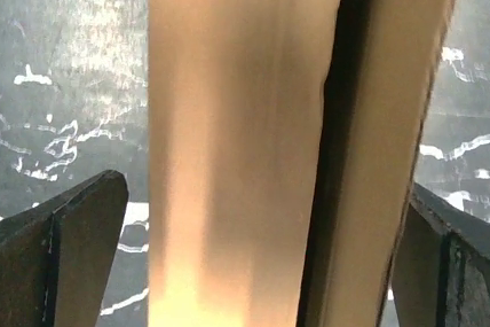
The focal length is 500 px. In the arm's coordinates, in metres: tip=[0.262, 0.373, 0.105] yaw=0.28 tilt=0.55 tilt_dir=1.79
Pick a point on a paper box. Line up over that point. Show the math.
Paper box: at (237, 48)
Going straight down, the gripper lands at: (248, 180)
Error right in the image ≈ -0.002 m
Error up in the image ≈ 0.042 m
Image right, in the arm's axes = (cos(yaw), sin(yaw)) = (cos(0.28), sin(0.28)) = (0.961, 0.276)
Image up, in the arm's axes = (-sin(yaw), cos(yaw)) = (-0.276, 0.961)
Move = error right × image right + error up × image up = -0.002 × (0.961, 0.276) + 0.042 × (-0.276, 0.961) = (-0.014, 0.040) m
New position = tip + move = (0.262, 0.373) + (-0.014, 0.040) = (0.248, 0.413) m
Distance to move = √((-0.014)² + 0.040²) = 0.042 m
Already lined up (within 0.02 m)? 0.042 ≥ 0.02, so no
